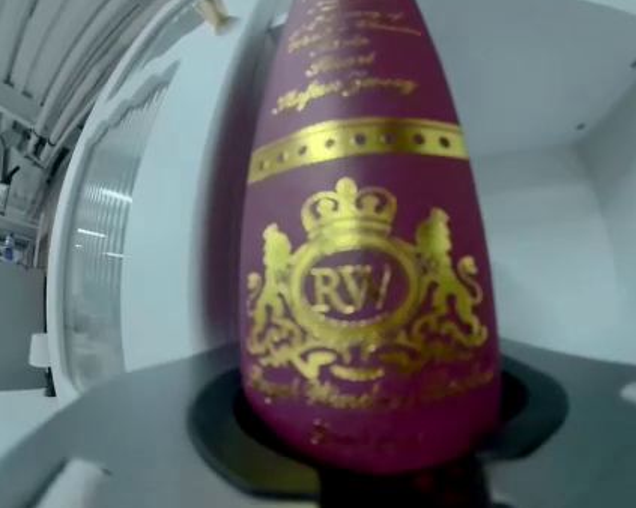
How far is the surface at (214, 281) from the surface at (283, 99), in cm?
Answer:
Straight line: 7.3 centimetres.
I'd like the distance from the camera to the surface at (340, 110). Give it in cm.
Answer:
6.1 centimetres or so.
Camera-to-surface at (175, 200) range, in cm?
Answer:
8.9 centimetres from the camera.
Let me know how far beyond the surface at (357, 182) the surface at (196, 284) sits along the viewing direction. Give it in cm.
Answer:
The surface at (196, 284) sits 2.5 centimetres further back.
